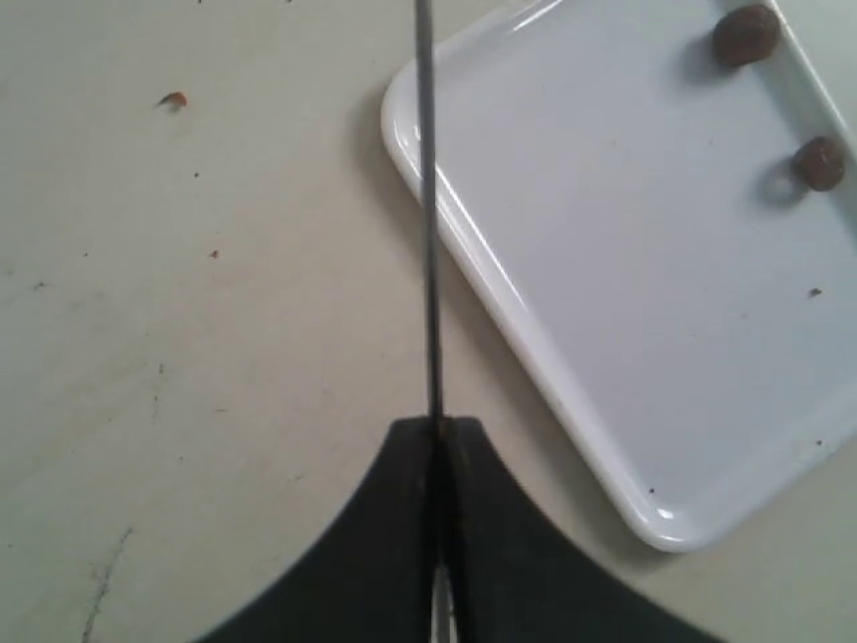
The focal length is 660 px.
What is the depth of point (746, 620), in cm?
32.3
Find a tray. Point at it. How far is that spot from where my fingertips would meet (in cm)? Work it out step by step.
Where the fingertips would meet: pixel (435, 467), depth ≈ 12.0 cm
Tray: pixel (630, 227), depth ≈ 31.0 cm
Forward = object depth − fingertip depth = 31.0 − 12.0 = 19.0 cm
Right of the fingertips ≈ 9.4 cm
Down from the fingertips ≈ -6.2 cm
Straight-line distance = √(forward² + right² + down²) = √(19.0² + 9.4² + (-6.2)²) = 22.1 cm
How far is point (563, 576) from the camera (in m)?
0.069
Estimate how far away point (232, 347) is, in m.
0.287
